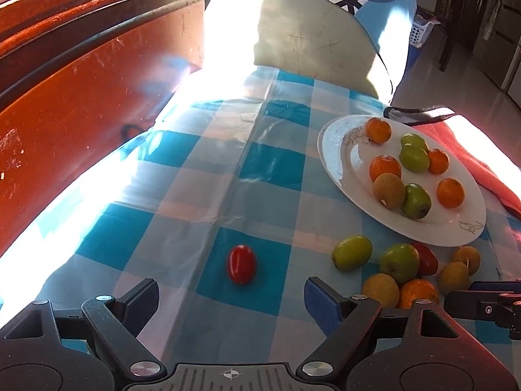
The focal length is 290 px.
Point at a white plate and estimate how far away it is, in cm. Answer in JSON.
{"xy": [346, 160], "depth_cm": 27.3}
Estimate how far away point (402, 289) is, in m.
0.171
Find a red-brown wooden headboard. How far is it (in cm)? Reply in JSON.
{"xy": [34, 97], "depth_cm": 15.4}
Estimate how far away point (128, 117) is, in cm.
27.7
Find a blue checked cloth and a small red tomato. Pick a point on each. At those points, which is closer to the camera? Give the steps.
Blue checked cloth: at (271, 168), depth ≈ 26.8 cm
Small red tomato: at (241, 263), depth ≈ 18.7 cm
Depths: 18.7 < 26.8
Closer to the camera: small red tomato
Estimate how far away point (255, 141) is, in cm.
29.6
